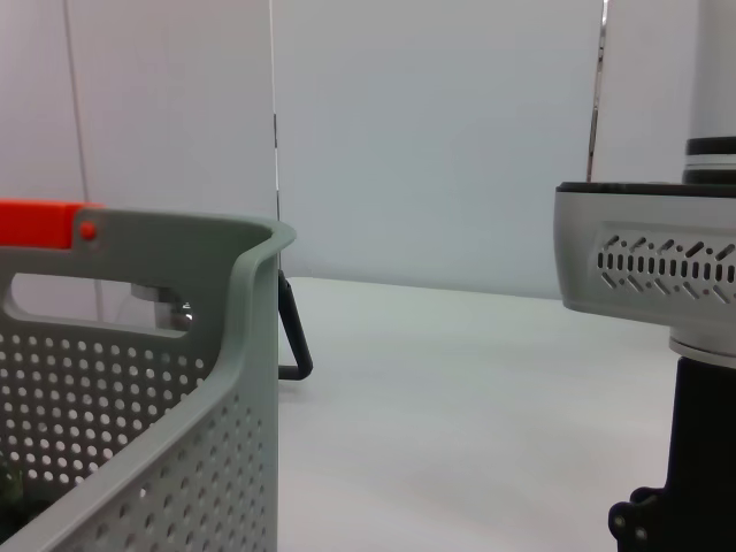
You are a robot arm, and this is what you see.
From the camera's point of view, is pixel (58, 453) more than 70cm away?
No.
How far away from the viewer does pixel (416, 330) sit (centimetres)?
About 72.4cm.
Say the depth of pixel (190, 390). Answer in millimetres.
About 355mm.
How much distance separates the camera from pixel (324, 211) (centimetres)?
About 90.8cm.
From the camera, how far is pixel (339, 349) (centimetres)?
About 67.6cm.
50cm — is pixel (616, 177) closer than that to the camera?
No.
